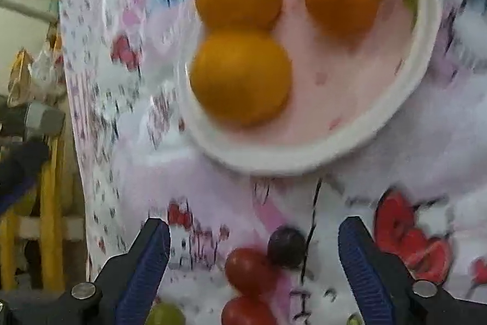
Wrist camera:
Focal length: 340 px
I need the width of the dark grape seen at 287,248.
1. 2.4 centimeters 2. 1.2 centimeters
1
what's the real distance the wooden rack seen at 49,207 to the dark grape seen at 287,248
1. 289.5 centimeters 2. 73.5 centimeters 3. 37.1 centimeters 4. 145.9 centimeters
4
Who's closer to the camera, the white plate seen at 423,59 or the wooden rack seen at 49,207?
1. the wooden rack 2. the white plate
2
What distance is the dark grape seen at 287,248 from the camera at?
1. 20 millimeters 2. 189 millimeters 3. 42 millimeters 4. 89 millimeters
2
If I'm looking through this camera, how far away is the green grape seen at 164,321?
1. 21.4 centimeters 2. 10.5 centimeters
1
